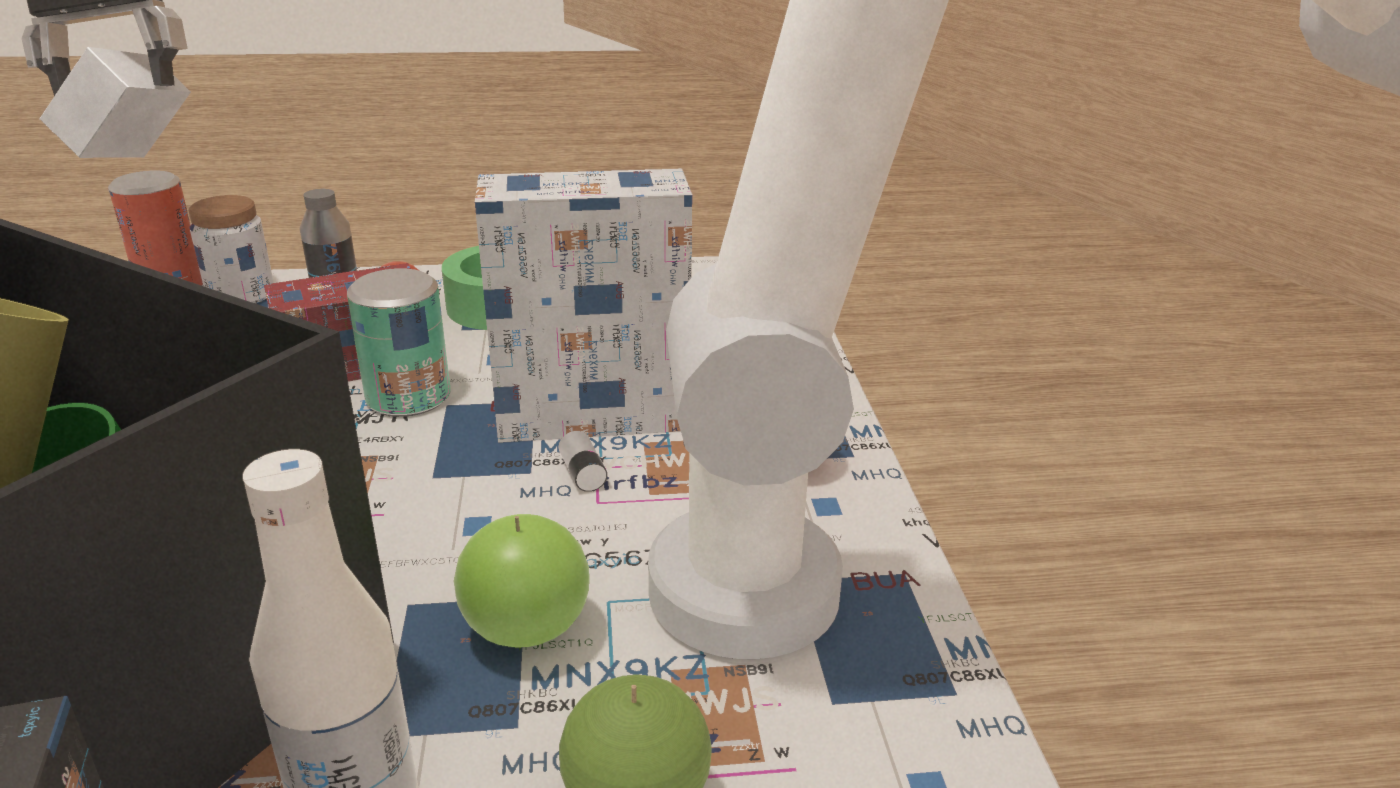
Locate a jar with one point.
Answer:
[230, 246]

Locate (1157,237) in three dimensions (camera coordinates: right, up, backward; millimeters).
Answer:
(1298, 444, -2970)

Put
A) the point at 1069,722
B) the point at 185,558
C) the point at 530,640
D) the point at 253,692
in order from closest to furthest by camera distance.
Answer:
the point at 185,558 → the point at 253,692 → the point at 530,640 → the point at 1069,722

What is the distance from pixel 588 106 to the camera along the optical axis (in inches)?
162.32

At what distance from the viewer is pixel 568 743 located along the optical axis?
526 mm

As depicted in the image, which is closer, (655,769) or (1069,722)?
(655,769)

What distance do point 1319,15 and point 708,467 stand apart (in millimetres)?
408

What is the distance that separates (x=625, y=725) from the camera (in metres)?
0.52

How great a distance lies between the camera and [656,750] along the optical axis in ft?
1.68

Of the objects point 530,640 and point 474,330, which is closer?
point 530,640

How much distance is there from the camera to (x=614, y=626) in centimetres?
68.0

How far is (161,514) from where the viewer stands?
489mm

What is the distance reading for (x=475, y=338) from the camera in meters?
1.03

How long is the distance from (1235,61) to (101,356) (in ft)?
9.12

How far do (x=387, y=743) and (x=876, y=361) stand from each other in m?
1.91

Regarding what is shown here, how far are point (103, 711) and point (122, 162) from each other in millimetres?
3479

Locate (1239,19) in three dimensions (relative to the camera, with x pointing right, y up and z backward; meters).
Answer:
(1.359, 0.943, -2.637)

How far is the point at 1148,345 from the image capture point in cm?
238.1
